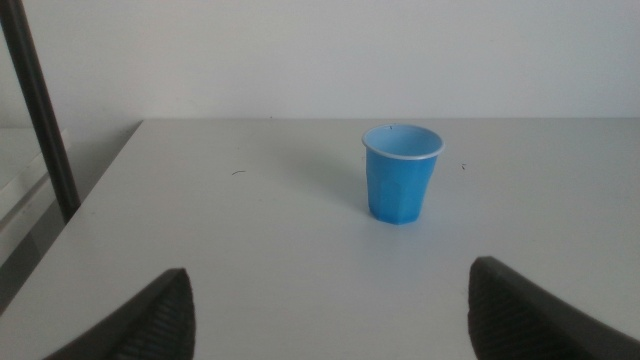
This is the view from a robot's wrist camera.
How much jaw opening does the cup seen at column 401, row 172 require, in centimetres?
Roughly 5.7 cm.

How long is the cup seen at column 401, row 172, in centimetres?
Roughly 9.3 cm.

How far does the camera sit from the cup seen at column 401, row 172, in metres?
Roughly 0.379 m.

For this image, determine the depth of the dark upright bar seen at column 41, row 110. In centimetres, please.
Roughly 39.5 cm.

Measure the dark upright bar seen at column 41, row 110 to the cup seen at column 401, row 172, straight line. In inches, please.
Roughly 12.4 in.

